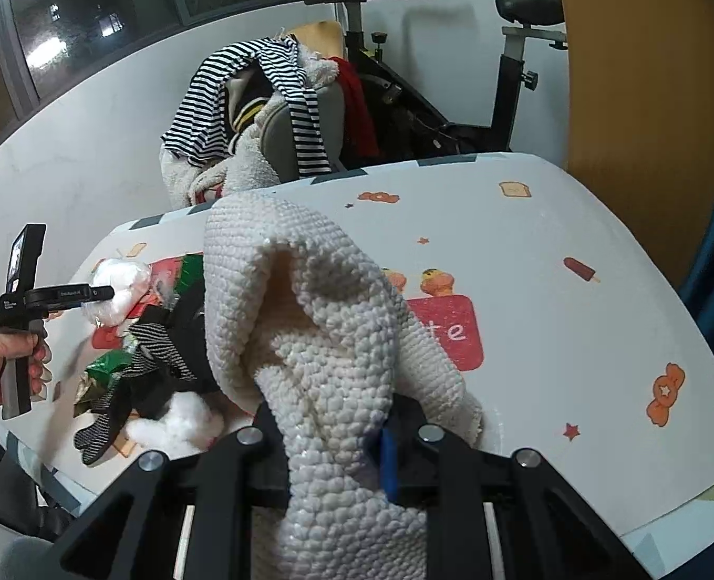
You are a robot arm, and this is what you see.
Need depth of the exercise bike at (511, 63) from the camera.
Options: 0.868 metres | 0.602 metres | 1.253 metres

0.602 metres

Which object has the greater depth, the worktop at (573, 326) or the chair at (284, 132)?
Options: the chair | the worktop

the chair

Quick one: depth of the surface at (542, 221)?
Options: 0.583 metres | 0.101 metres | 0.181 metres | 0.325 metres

0.325 metres

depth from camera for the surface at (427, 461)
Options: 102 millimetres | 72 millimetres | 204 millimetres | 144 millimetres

72 millimetres

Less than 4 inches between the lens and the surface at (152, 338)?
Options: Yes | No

No

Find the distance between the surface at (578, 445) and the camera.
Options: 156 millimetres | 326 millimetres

156 millimetres

